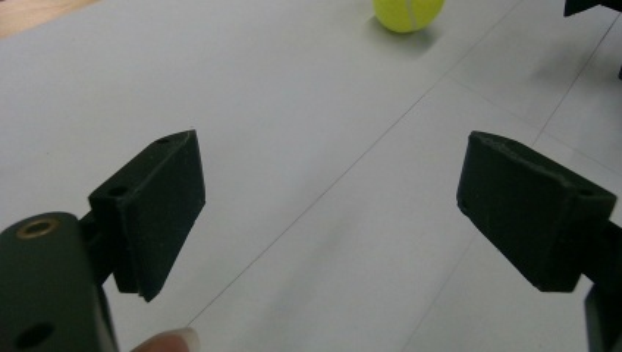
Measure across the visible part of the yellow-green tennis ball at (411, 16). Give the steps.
Physical span ≈ 5.4 cm
Edges: (376, 16), (436, 16)
Span in the image = 436 − 376 = 60 px
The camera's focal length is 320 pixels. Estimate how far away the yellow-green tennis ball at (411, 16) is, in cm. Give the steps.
Distance from the camera = focal length × physical span / span in the image = 320 × 5.4 / 60 = 28.8 cm
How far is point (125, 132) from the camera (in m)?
0.228
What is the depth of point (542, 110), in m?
0.276
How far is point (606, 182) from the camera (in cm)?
23.8
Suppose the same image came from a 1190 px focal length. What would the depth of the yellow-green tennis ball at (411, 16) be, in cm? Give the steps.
Distance from the camera = focal length × physical span / span in the image = 1190 × 5.4 / 60 = 107.1 cm
